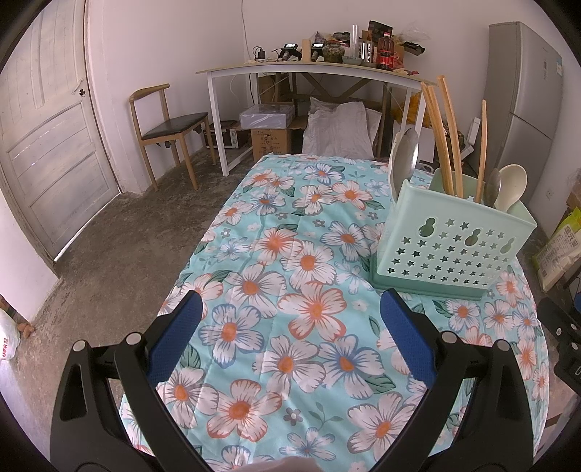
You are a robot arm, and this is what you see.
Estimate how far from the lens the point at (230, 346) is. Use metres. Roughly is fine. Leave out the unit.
0.19
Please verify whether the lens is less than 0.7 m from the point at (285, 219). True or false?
True
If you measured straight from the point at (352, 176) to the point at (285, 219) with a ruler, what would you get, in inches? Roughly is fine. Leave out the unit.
7
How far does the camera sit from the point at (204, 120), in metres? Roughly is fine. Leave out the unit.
1.29
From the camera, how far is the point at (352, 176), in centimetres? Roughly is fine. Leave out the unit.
39
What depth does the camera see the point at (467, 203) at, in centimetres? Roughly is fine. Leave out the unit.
15
